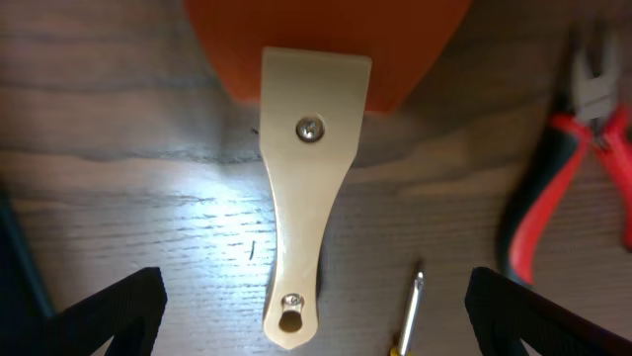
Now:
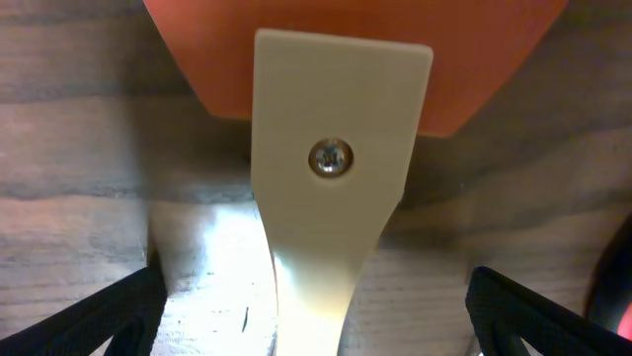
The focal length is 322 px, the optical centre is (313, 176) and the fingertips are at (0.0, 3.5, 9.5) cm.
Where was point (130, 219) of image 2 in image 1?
[172, 174]
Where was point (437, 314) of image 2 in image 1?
[390, 247]
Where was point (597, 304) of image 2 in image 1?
[502, 237]
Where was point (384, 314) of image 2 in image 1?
[352, 246]
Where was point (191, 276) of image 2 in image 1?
[213, 217]
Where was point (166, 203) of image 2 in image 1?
[197, 163]
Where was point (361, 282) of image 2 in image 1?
[334, 220]
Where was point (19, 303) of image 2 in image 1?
[89, 237]
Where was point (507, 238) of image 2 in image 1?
[437, 189]
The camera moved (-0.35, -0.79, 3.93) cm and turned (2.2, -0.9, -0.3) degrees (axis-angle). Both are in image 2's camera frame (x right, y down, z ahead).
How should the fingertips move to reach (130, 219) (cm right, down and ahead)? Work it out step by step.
Match in image 1: (172, 174)
Lens distortion: small
Corrected for the turn = (172, 174) rotated by (-2.2, 0.9, 0.3) degrees = (178, 186)
Shift in x = 178 − 130 = 48 px
Pixels from centre = 178 − 313 = -135 px
Depth = (focal length × move right − pixels from centre × move ahead) / shift = (322 × (-0.35) − (-135) × 3.93) / 48 = (-112.7 − (-530.55)) / 48 = 417.85 / 48 = 8.7 cm
Right of the camera = (x − centre x) × depth / focal length = (130 − 313) × 8.7 / 322 = -4.9 cm
Down from the camera = (y − centre y) × depth / focal length = (219 − 176) × 8.7 / 322 = 1.2 cm
From the fingertips = (right, down, depth) − fingertips = (-4.9, 1.2, 8.7) − (0.0, 3.5, 9.5) = (-4.9, -2.3, -0.8) cm
Is that point where the fingertips would close? no
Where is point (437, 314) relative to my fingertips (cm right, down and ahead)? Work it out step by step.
Match in image 1: (390, 247)
Lens distortion: small
Corrected for the turn = (390, 247) rotated by (-2.2, 0.9, 0.3) degrees = (396, 261)
Shift in y = 261 − 314 = -53 px
Pixels from centre = 261 − 176 = 85 px
Depth = (focal length × move down − pixels from centre × move ahead) / shift = (322 × (-0.79) − 85 × 3.93) / (-53) = (-254.38 − 334.05) / (-53) = -588.43 / (-53) = 11.1 cm
Right of the camera = (x − centre x) × depth / focal length = (437 − 313) × 11.1 / 322 = 4.3 cm
Down from the camera = (y − centre y) × depth / focal length = (314 − 176) × 11.1 / 322 = 4.8 cm
From the fingertips = (right, down, depth) − fingertips = (4.3, 4.8, 11.1) − (0.0, 3.5, 9.5) = (4.3, 1.3, 1.6) cm
Is that point where the fingertips would close? no
